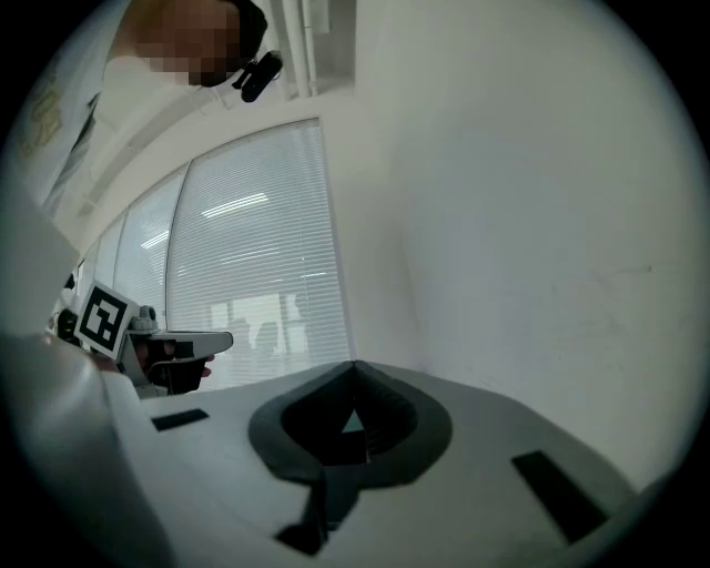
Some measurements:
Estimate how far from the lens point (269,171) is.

0.795 metres

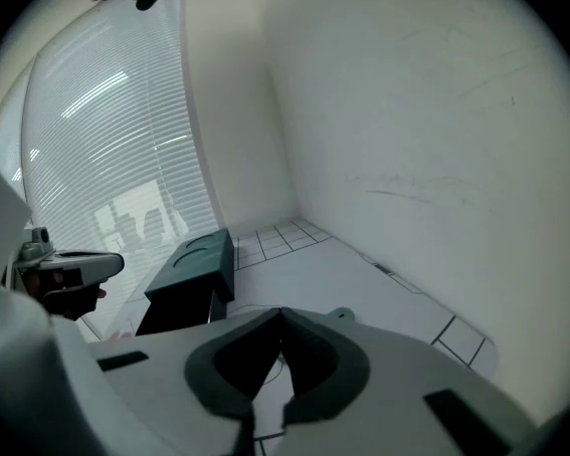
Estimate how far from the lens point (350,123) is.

0.220 metres

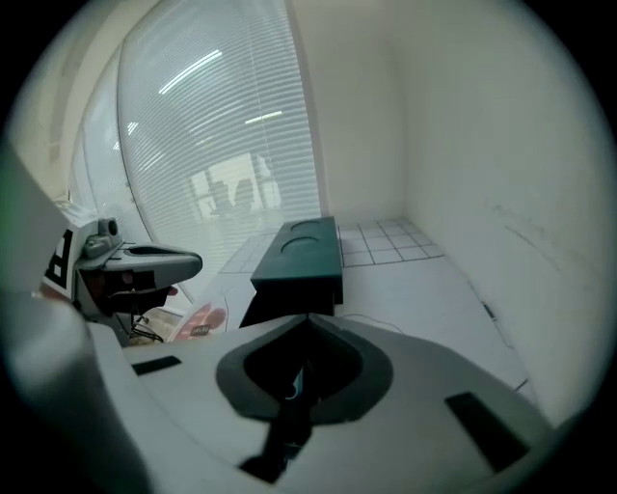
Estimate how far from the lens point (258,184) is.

0.487 metres

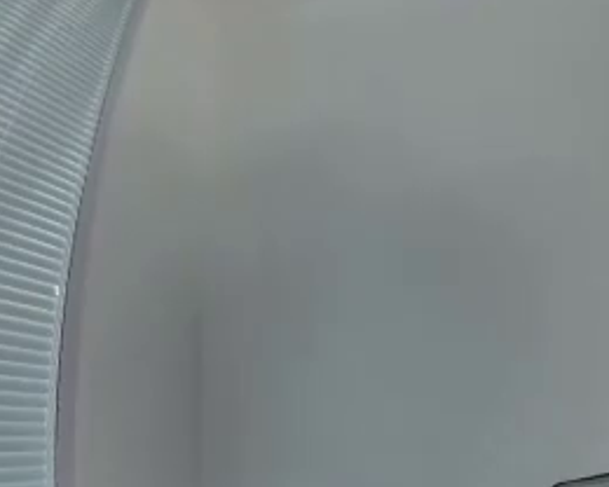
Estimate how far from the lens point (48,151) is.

0.555 metres

